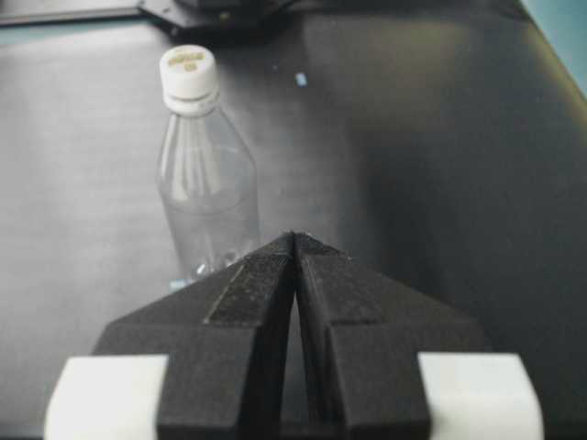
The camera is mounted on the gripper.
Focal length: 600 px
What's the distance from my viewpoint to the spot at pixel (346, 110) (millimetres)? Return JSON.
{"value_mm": 617}

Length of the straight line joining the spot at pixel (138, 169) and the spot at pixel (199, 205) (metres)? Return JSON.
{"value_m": 0.200}

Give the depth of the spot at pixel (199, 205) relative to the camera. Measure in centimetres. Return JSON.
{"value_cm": 39.4}

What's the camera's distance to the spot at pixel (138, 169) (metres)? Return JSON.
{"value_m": 0.570}

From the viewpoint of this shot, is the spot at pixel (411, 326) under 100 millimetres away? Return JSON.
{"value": true}

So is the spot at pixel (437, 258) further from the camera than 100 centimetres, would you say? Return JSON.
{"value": false}

